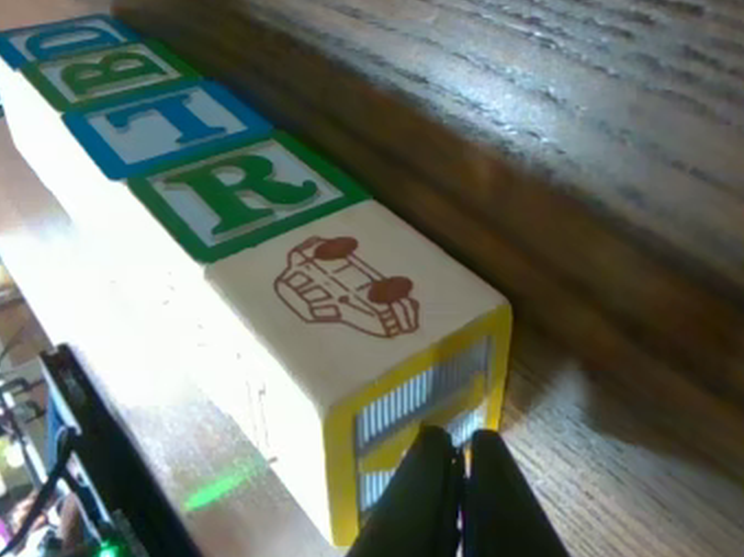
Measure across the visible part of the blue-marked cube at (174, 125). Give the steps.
Actual size ≈ 2.9 cm
Edge pixels: (86, 148), (245, 107)
Size in pixels = √((245 − 86)² + (148 − 107)²) = 164 px
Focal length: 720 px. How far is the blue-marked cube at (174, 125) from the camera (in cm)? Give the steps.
Distance = focal length × actual size ÷ size in pixels = 720 × 2.9 ÷ 164 = 12.7 cm
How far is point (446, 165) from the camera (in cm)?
9.8
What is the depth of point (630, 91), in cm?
7.0
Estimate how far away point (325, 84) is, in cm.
11.5
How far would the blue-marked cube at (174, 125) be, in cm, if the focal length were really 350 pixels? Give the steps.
Distance = focal length × actual size ÷ size in pixels = 350 × 2.9 ÷ 164 = 6.2 cm
